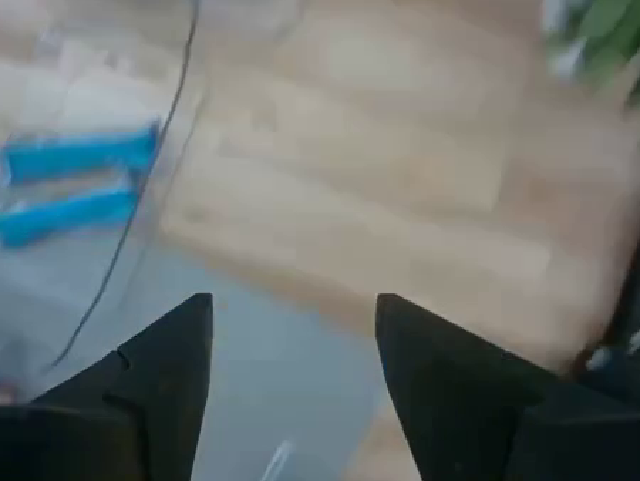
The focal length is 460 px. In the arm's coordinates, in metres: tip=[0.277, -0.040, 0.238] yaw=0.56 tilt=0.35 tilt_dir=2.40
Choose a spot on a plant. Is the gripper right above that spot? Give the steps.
Plant: at (636, 30)
Where the gripper would land: (297, 247)
Offset right in the picture ≈ 0.190 m
Offset up in the picture ≈ 0.130 m
Picture right, in the arm's axes = (cos(yaw), sin(yaw)) = (cos(0.56), sin(0.56)) = (0.847, 0.531)
Picture up, in the arm's axes = (-sin(yaw), cos(yaw)) = (-0.531, 0.847)
Move = offset right · picture right + offset up · picture up = 0.190 · (0.847, 0.531) + 0.130 · (-0.531, 0.847) = (0.092, 0.211) m
New position = tip + move = (0.277, -0.040) + (0.092, 0.211) = (0.369, 0.171) m
Distance to move = √(0.092² + 0.211²) = 0.230 m
Lined up (within 0.02 m)? 0.230 ≥ 0.02, so no
